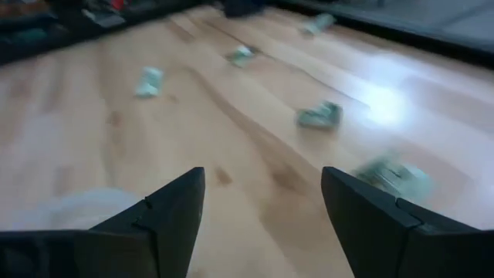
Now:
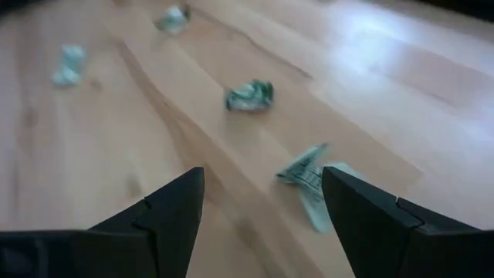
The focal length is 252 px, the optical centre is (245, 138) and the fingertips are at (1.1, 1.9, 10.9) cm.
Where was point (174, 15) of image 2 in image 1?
[244, 52]
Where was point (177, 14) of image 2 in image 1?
[246, 51]
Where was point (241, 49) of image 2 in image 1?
[304, 82]
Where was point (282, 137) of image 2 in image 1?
[351, 148]
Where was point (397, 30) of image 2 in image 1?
[433, 76]
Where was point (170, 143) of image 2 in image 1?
[251, 147]
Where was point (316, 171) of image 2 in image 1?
[396, 172]
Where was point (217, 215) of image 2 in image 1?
[303, 202]
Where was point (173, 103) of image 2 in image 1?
[249, 118]
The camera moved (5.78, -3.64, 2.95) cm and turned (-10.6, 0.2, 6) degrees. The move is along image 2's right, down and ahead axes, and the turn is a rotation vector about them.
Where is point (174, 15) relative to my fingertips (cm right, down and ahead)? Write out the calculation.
In image 1: (244, 52)
Lens distortion: small
Corrected for the turn = (244, 52) rotated by (10.6, -0.2, -6) degrees = (231, -3)
Disparity in x = 231 - 174 = 57 px
Pixels from centre = 231 - 245 = -14 px
Depth = (focal length × move right - pixels from centre × move ahead) / disparity = (252 × 5.78 - (-14) × 2.95) / 57 = (1456.56 - (-41.3)) / 57 = 1497.86 / 57 = 26.3 cm
Right of the camera = (x - centre x) × depth / focal length = (174 - 245) × 26.3 / 252 = -7.4 cm
Down from the camera = (y - centre y) × depth / focal length = (15 - 138) × 26.3 / 252 = -12.8 cm
From the fingertips = (right, down, depth) - fingertips = (-7.4, -12.8, 26.3) - (1.1, 1.9, 10.9) = (-8.5, -14.7, 15.4) cm
Is that point where the fingertips would close? no
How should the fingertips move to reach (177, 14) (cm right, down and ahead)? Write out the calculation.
In image 1: (246, 51)
Lens distortion: small
Corrected for the turn = (246, 51) rotated by (10.6, -0.2, -6) degrees = (233, -5)
Disparity in x = 233 - 177 = 56 px
Pixels from centre = 233 - 245 = -12 px
Depth = (focal length × move right - pixels from centre × move ahead) / disparity = (252 × 5.78 - (-12) × 2.95) / 56 = (1456.56 - (-35.4)) / 56 = 1491.96 / 56 = 26.6 cm
Right of the camera = (x - centre x) × depth / focal length = (177 - 245) × 26.6 / 252 = -7.2 cm
Down from the camera = (y - centre y) × depth / focal length = (14 - 138) × 26.6 / 252 = -13.1 cm
From the fingertips = (right, down, depth) - fingertips = (-7.2, -13.1, 26.6) - (1.1, 1.9, 10.9) = (-8.3, -15.0, 15.7) cm
Is that point where the fingertips would close? no
